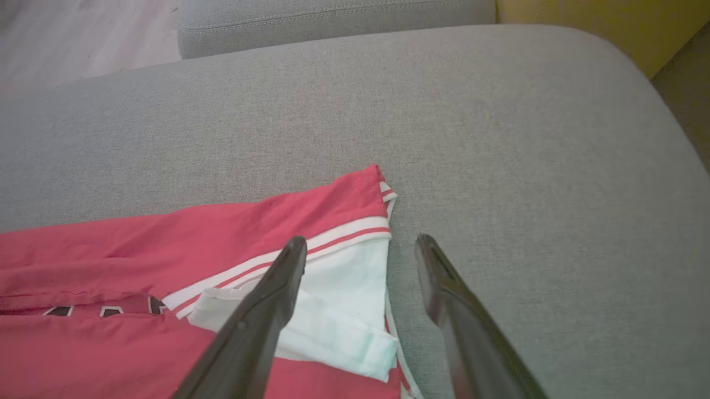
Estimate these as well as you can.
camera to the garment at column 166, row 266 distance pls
21 centimetres
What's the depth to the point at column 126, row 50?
101 centimetres
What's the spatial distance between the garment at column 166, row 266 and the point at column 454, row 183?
24 centimetres
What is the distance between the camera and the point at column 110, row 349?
19 centimetres
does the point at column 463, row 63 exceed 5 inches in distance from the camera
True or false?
true
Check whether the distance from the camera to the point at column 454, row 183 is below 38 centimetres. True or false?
true
